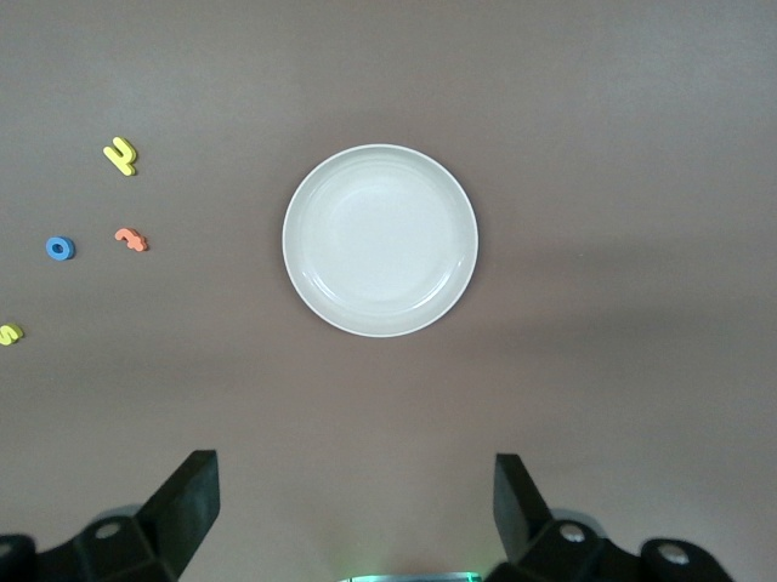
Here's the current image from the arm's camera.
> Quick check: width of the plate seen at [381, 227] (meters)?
0.197
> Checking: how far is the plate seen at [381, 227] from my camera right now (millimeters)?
492
